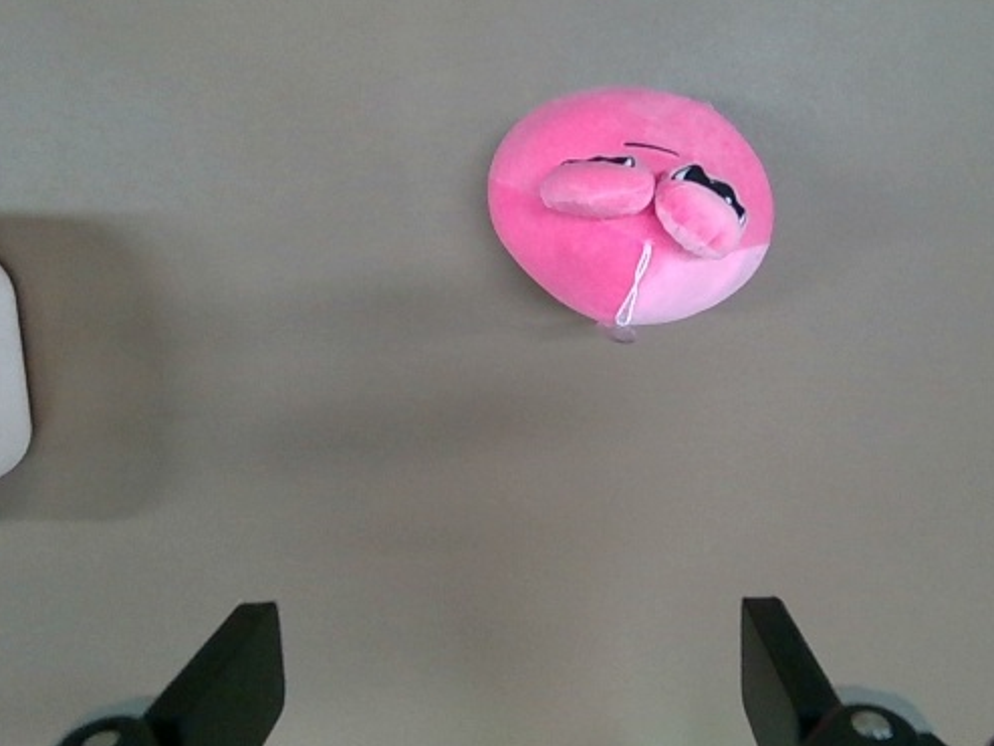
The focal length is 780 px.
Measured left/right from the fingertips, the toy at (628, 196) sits 4.8 cm to the right.
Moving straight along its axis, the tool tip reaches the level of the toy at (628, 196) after 26.4 cm.
